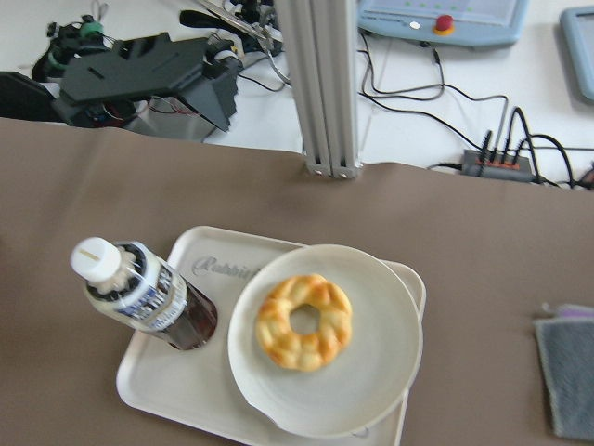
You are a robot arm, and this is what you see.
Depth reading at the spot at (302,374), in millimetres? 453 mm
How far does the spot at (294,67) lie from the point of view of this shot, in millimetres? 414 mm
How far back from the lens is the spot at (383,92), in millimetres? 774 mm
camera to the spot at (298,385) distance pls
Measure in millimetres. 449 mm
Now determine: the spot at (254,113) or the spot at (574,342), which is farther from the camera? The spot at (254,113)
How far away does the spot at (200,326) sit from the point where this was shot, in millimetres? 463 mm
Distance between the spot at (294,67) and the spot at (200,326) please
Measure in millimetres. 285 mm
